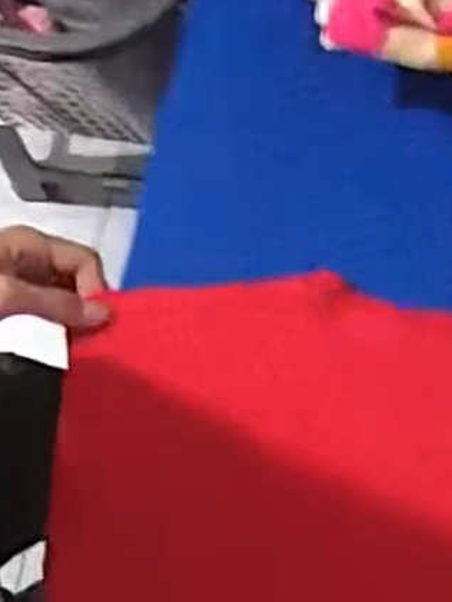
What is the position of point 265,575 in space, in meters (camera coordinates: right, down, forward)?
(0.028, 0.190, 0.680)

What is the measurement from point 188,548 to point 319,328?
206mm

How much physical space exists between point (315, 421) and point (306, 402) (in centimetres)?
1.3

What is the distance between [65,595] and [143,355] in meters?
0.206

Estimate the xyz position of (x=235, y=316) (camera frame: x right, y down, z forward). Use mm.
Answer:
(6, 9, 568)

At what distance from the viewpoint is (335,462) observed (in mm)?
586

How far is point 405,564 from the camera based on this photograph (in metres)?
0.689

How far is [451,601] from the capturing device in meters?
0.686

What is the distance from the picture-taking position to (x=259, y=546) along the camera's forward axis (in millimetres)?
680

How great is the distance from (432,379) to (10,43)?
12.78 inches

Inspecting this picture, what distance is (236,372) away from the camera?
0.576 m

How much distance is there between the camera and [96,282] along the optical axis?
56.6 centimetres

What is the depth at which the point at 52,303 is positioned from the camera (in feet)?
1.777

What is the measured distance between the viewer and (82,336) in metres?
0.552

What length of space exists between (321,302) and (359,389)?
0.191ft

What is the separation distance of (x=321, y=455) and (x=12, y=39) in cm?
31.2

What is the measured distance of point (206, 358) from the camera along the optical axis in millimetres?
576

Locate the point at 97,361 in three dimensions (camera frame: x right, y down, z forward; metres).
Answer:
(-0.072, 0.034, 0.558)
